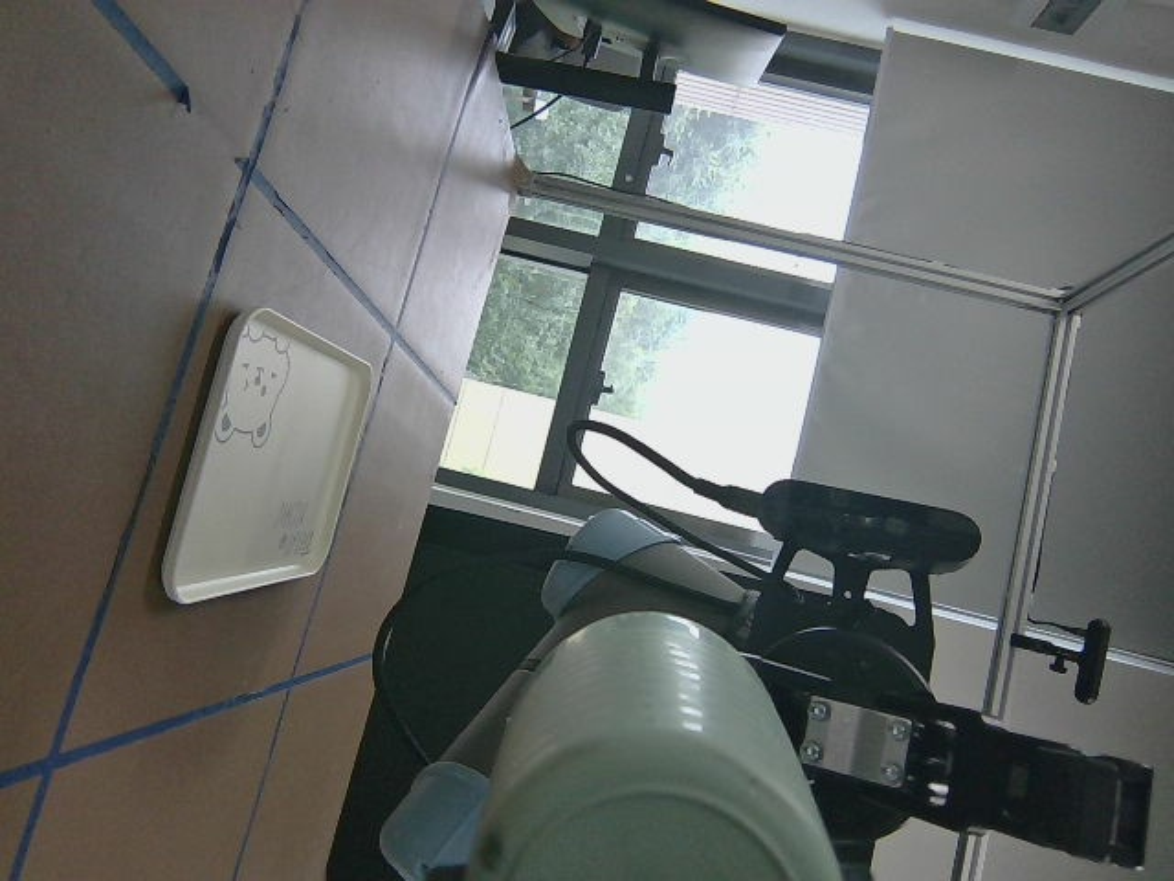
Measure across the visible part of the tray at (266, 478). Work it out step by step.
Physical span ≈ 22.3 cm
Edge pixels: (236, 592), (307, 330)
Span in the image = sqrt((307 - 236)^2 + (592 - 330)^2) = 271 px
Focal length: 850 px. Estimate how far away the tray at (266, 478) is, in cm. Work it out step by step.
Depth = focal length * physical span / span in the image = 850 * 22.3 / 271 = 69.9 cm
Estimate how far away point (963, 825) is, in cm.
24.8
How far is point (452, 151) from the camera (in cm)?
102.0
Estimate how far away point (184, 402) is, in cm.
56.7
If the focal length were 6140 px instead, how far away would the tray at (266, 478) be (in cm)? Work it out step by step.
Depth = focal length * physical span / span in the image = 6140 * 22.3 / 271 = 505.2 cm
